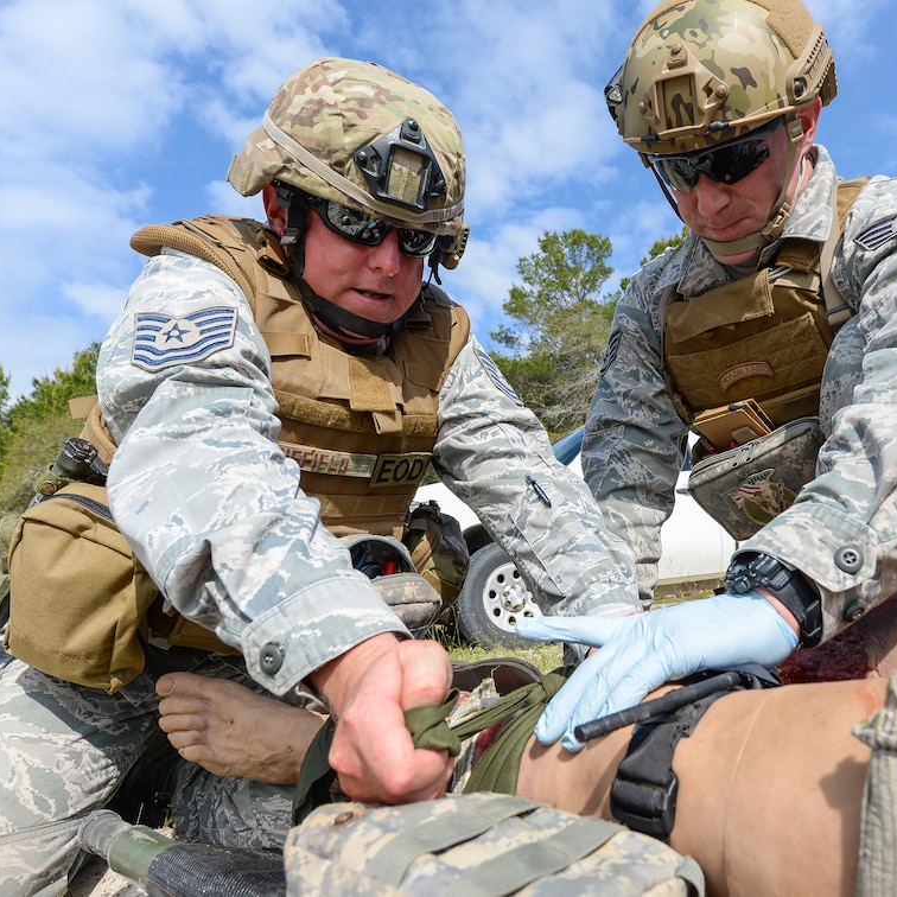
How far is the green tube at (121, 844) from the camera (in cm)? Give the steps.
Edges: (85, 818), (153, 861)
Actual span ≈ 6.4 cm
Apparent span = √((153 - 85)² + (861 - 818)²) = 80 px
Focal length ≈ 1040 px
Distance from the camera = focal length · actual span / apparent span = 1040 · 6.4 / 80 = 83.2 cm
